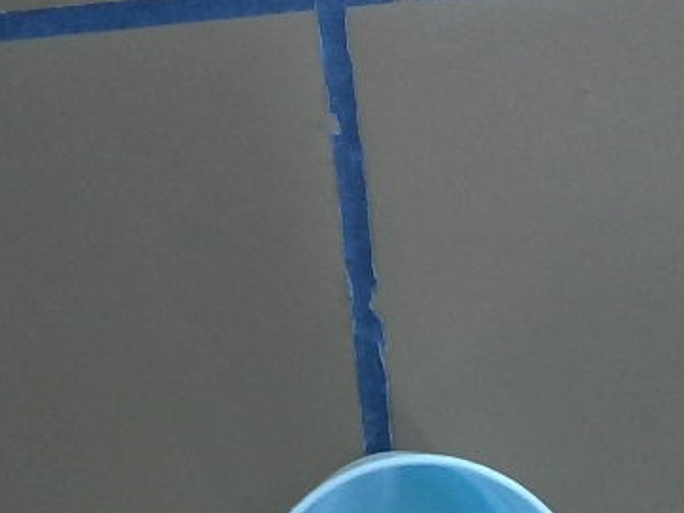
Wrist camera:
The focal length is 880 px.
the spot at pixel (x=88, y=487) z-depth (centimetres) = 27.4
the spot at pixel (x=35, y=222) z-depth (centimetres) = 28.1
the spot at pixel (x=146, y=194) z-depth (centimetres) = 28.1
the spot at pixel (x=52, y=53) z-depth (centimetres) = 28.5
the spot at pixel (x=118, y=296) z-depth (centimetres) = 27.9
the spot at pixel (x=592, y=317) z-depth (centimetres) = 27.8
